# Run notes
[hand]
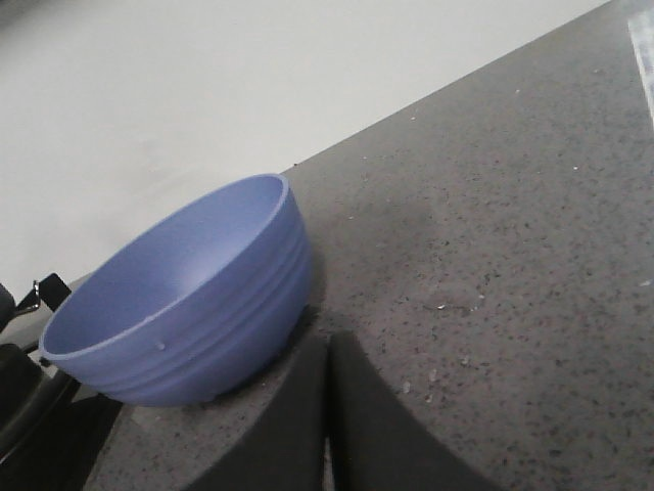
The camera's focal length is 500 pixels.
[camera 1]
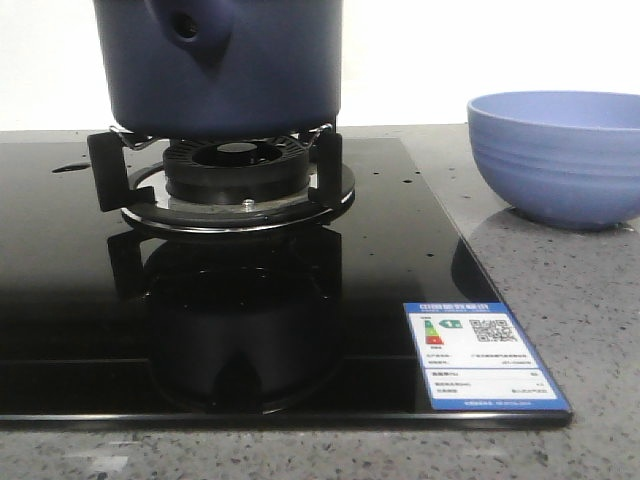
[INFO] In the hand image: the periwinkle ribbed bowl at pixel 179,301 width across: 121 millimeters
